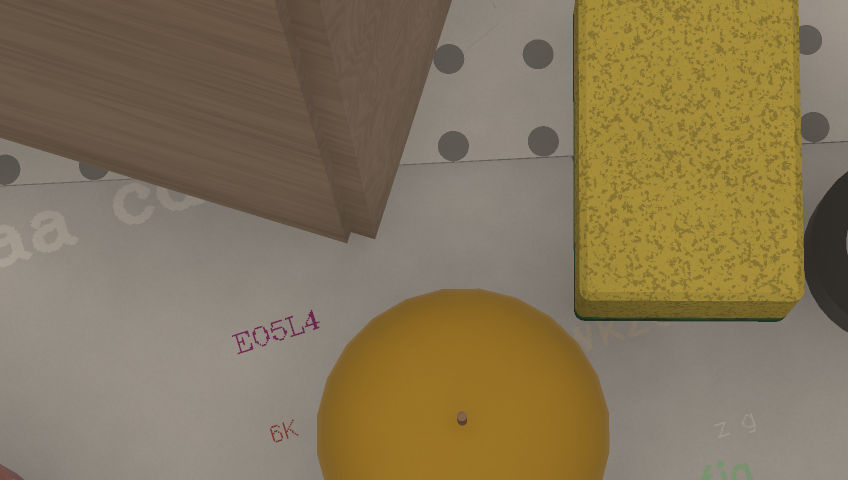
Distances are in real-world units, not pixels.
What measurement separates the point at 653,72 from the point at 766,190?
1.74 inches

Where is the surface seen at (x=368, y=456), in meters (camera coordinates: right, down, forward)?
(-0.014, 0.055, 0.595)

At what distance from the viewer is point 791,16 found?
63.8cm

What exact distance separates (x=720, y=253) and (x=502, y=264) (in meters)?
0.071

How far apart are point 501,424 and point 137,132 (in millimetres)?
120

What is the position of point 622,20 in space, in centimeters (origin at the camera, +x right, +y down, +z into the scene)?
(5.4, -6.0, 63.9)

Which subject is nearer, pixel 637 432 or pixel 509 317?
pixel 509 317

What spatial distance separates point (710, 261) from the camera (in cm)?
62.6

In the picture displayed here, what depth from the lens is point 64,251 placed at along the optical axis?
26.49 inches

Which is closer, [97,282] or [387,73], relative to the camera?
[387,73]

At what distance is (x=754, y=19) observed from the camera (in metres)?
0.638

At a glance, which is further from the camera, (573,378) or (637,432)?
(637,432)

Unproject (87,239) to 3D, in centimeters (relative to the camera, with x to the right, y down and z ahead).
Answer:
(-9.7, 0.0, 67.3)

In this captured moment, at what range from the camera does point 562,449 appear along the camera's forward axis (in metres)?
0.596

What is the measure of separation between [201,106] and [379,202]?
11.6cm

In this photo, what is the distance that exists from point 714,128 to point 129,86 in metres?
0.171

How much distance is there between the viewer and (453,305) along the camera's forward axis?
1.995 feet

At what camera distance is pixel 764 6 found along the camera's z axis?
2.095 ft

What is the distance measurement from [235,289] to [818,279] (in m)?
0.165

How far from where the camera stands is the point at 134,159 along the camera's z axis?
64.3 cm

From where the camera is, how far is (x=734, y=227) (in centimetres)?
62.8
